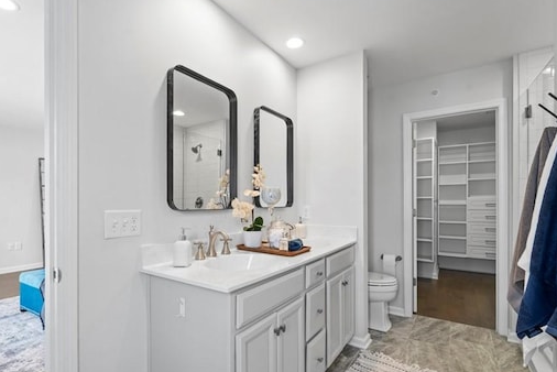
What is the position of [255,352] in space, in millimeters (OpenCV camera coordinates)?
(-100, 730, 1242)

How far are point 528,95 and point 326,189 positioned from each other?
5.74ft

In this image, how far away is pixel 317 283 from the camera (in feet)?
5.89

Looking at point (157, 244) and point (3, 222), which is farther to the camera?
point (3, 222)

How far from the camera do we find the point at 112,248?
131cm

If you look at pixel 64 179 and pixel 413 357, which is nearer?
pixel 64 179

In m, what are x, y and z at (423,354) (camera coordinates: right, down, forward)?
(1.13, 1.33, 2.27)

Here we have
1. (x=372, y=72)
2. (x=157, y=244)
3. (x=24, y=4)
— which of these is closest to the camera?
(x=157, y=244)

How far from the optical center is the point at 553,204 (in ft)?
3.24

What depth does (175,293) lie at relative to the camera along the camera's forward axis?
1.30 meters

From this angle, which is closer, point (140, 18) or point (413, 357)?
point (140, 18)

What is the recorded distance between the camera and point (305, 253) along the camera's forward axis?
1850mm

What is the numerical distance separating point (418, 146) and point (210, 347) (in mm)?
4269

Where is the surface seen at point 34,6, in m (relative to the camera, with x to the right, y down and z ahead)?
(-1.59, -1.16, 1.96)

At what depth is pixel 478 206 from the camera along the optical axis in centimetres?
481

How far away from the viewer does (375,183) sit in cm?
333

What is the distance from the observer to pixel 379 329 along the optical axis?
2721 millimetres

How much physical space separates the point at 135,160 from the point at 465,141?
17.7ft

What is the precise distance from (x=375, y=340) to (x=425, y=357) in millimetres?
406

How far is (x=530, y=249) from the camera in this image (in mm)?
1063

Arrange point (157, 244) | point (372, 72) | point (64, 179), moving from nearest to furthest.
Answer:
point (64, 179), point (157, 244), point (372, 72)

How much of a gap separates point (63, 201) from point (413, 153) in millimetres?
3069

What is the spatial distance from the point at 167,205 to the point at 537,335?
68.0 inches
